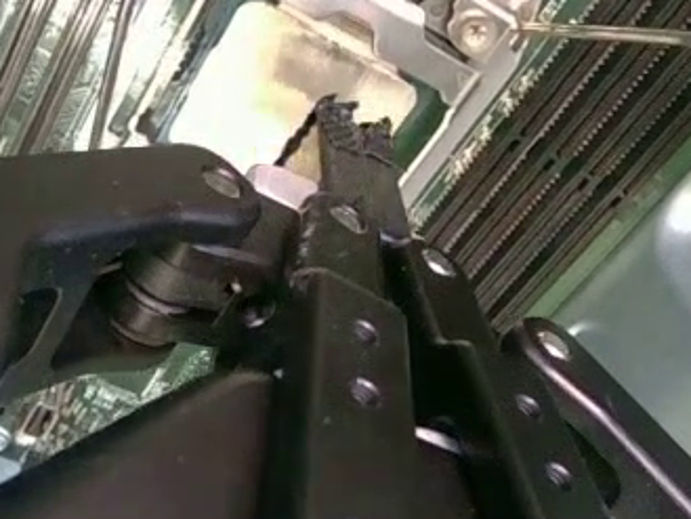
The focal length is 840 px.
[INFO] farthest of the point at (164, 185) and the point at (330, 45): The point at (330, 45)
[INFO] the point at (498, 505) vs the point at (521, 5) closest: The point at (498, 505)
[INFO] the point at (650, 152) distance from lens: 0.20 m
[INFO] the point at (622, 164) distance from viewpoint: 0.20 m
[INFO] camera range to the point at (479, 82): 0.18 m
